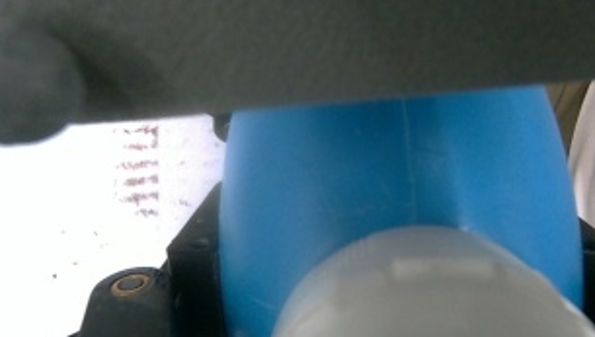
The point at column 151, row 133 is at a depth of 29.4 centimetres.
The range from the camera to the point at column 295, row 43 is 4.2 centimetres.
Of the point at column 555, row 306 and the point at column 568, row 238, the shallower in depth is the point at column 555, row 306.
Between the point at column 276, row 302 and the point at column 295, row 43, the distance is 5.2 centimetres.
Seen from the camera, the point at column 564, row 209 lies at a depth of 8.1 centimetres.
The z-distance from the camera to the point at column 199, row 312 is 9.0 centimetres.
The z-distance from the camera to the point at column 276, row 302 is 7.8 centimetres.
